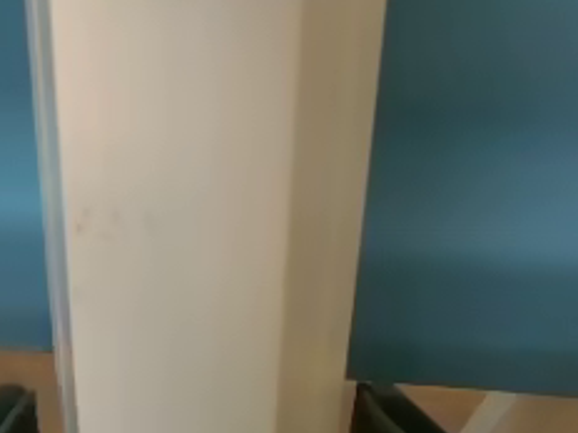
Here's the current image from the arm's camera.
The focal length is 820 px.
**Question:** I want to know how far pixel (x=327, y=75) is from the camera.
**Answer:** about 5.6cm

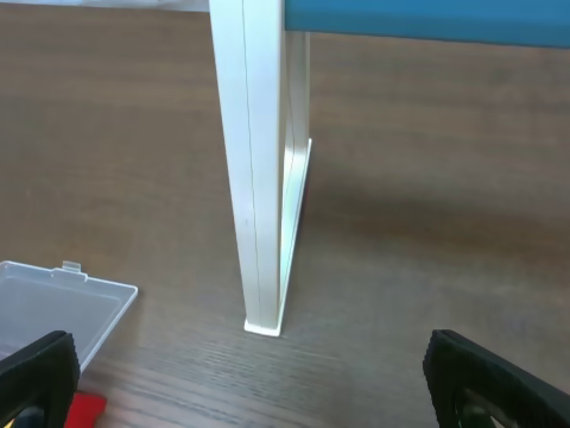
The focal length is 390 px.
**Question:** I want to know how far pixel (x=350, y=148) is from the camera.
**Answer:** about 35.6cm

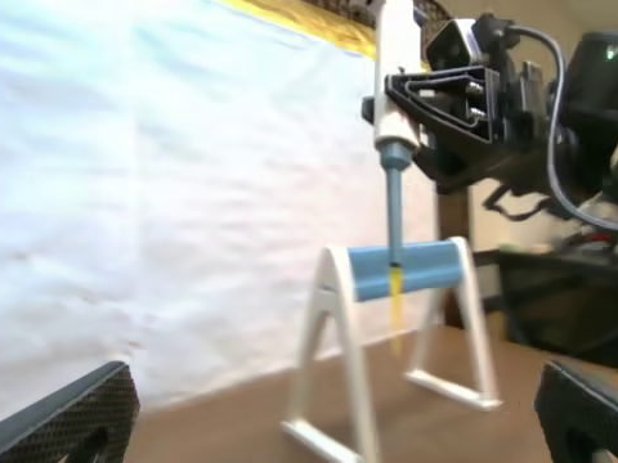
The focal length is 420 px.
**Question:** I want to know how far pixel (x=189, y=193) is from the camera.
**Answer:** about 70.4cm

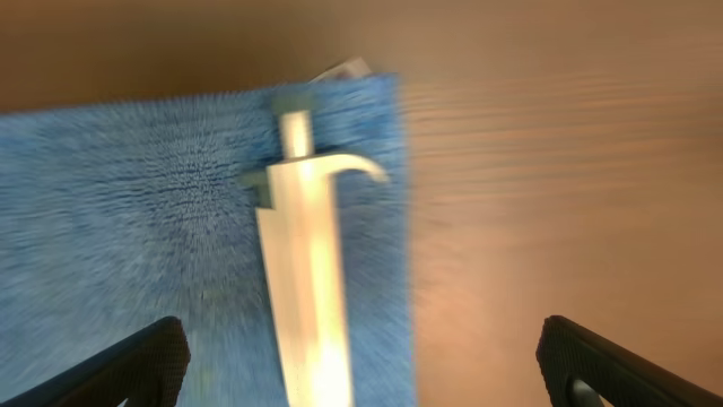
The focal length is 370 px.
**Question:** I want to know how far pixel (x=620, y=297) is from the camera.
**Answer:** about 21.5cm

